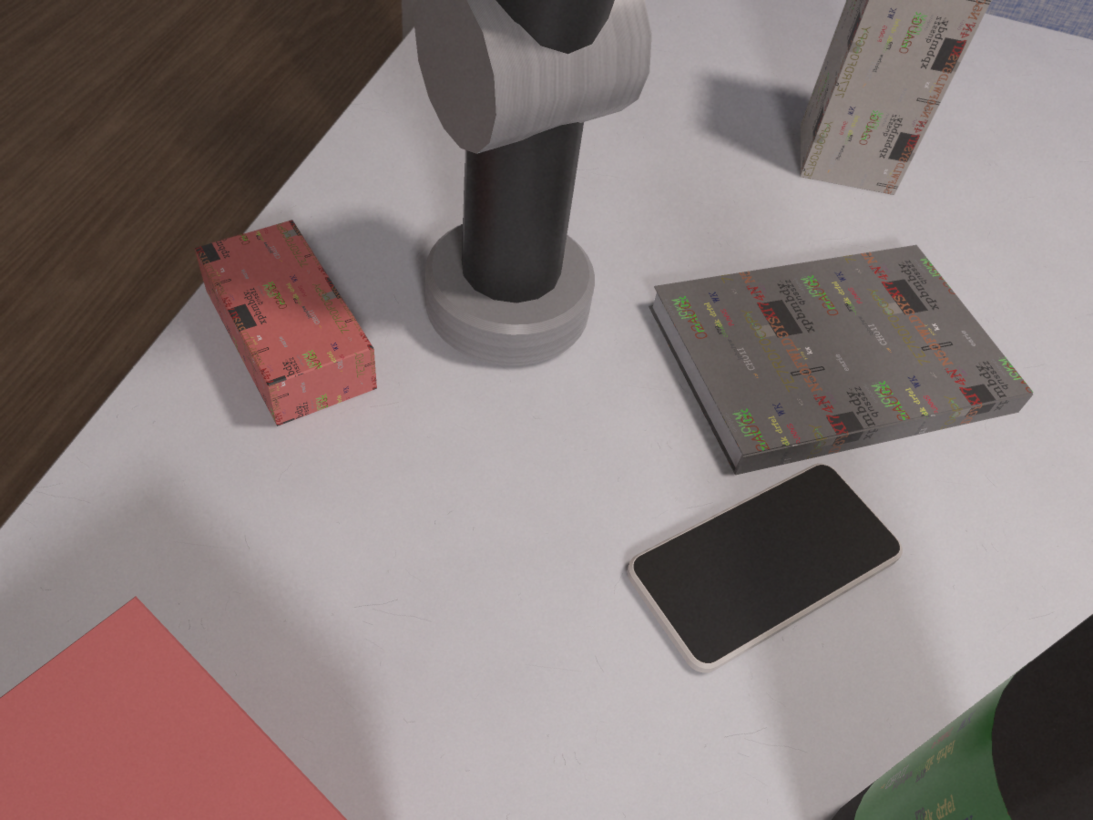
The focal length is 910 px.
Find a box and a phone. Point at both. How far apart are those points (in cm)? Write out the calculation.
Box: at (287, 321), depth ≈ 50.1 cm
Phone: at (761, 565), depth ≈ 46.8 cm
Gap in the image plane ≈ 28.4 cm
Depth gap = 50.1 - 46.8 = 3.3 cm
Total distance = √(gap in the image plane² + depth gap²) = √(28.4² + 3.3²) = 28.6 cm
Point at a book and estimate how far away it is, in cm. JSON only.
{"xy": [832, 356], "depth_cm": 54.9}
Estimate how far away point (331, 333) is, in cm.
49.8
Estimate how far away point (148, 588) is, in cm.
43.6
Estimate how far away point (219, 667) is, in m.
0.42
